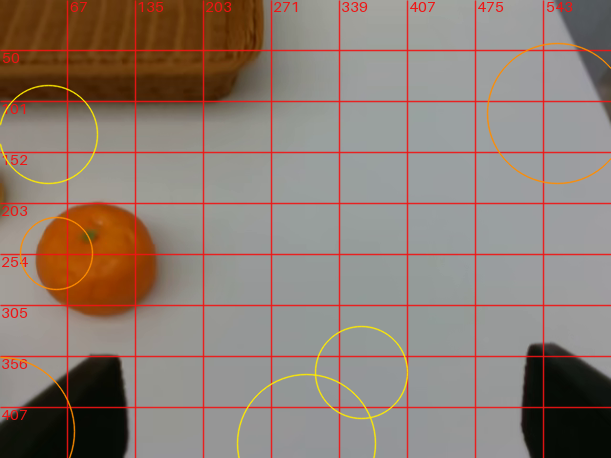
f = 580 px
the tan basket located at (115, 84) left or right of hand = left
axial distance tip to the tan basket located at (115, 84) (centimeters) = 36.6
